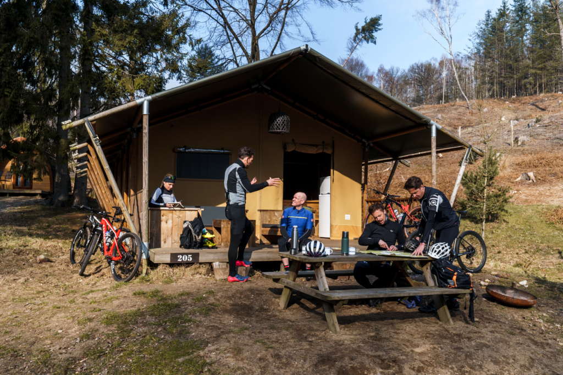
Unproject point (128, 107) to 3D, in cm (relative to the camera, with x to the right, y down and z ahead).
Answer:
(-202, -105, 561)

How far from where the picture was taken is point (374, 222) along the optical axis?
4.95m

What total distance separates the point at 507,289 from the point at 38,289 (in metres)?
5.69

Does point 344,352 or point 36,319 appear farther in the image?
point 36,319

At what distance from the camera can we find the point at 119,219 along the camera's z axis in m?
6.13

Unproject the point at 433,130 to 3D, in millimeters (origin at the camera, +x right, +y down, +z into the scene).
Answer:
(2450, -913, 6855)

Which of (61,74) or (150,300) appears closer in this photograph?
(150,300)

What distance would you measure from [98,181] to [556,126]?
2334cm

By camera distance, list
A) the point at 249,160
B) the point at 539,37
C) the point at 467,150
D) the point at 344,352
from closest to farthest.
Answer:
the point at 344,352 → the point at 249,160 → the point at 467,150 → the point at 539,37

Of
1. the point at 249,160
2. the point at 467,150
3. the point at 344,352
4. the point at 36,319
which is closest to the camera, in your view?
the point at 344,352

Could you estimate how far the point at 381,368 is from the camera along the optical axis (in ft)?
10.1

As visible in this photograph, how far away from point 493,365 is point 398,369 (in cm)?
80

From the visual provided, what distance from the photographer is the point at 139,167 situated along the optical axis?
7.81m

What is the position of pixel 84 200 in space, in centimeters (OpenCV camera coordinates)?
(-626, 40, 1355)

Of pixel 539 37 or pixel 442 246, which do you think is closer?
pixel 442 246

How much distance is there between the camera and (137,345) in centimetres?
352

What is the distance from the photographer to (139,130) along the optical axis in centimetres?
769

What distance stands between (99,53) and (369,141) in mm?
7669

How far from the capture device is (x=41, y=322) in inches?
161

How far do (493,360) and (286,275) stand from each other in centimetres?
209

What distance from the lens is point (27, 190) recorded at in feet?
58.3

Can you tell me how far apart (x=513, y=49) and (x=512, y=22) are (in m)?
2.41

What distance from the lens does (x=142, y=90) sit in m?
11.7
